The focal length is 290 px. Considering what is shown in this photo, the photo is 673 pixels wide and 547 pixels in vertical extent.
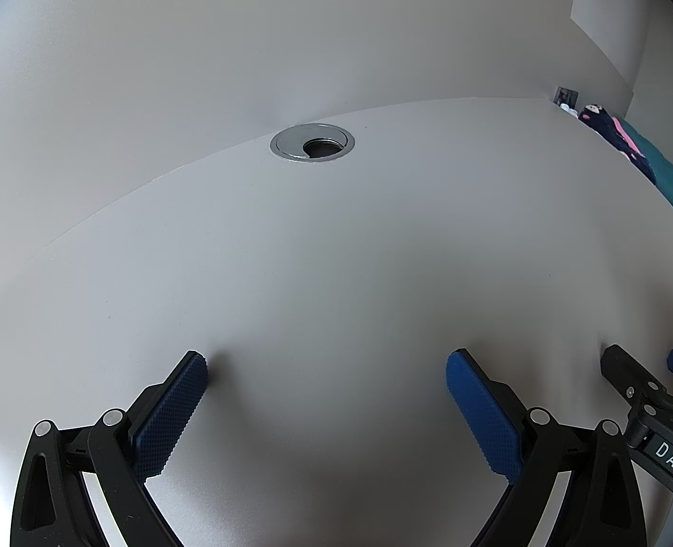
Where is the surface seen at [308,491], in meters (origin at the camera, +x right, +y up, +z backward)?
(-0.009, -0.076, -0.082)

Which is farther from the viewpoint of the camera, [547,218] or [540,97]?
[540,97]

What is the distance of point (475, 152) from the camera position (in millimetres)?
213

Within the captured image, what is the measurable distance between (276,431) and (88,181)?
0.211 meters

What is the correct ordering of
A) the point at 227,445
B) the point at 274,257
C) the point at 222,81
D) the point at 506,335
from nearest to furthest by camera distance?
the point at 227,445 < the point at 506,335 < the point at 274,257 < the point at 222,81

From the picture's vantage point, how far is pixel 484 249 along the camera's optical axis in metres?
0.148

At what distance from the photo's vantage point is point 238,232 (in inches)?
6.02

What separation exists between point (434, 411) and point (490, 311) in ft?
0.183

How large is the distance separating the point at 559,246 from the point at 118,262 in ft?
0.911

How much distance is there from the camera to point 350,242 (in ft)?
0.487

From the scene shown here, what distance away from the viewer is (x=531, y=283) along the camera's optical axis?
0.135m

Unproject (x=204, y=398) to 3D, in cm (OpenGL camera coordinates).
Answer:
(-5.2, -5.0, -10.1)

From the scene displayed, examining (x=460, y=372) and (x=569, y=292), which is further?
(x=569, y=292)

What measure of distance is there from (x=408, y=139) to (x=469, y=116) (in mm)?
117

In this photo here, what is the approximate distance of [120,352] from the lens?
4.30 inches

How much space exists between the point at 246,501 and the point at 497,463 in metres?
0.085

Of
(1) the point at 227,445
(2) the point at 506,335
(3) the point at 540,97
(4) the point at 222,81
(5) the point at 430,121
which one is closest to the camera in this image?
(1) the point at 227,445

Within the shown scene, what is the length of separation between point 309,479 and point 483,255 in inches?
5.32

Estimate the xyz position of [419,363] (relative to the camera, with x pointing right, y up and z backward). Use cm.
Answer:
(3.4, -3.6, -11.1)

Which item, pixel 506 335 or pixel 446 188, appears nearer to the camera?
pixel 506 335

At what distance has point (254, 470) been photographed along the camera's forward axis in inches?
3.37

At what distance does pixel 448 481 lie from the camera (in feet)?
0.272

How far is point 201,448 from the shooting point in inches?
3.49
